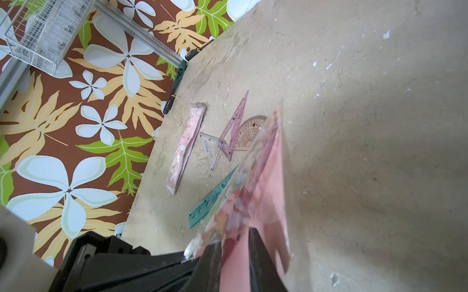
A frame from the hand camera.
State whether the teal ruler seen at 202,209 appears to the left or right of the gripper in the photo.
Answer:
Left.
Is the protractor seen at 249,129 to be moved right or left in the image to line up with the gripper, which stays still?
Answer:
Left.
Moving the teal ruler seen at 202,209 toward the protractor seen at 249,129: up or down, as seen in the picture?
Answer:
Up.
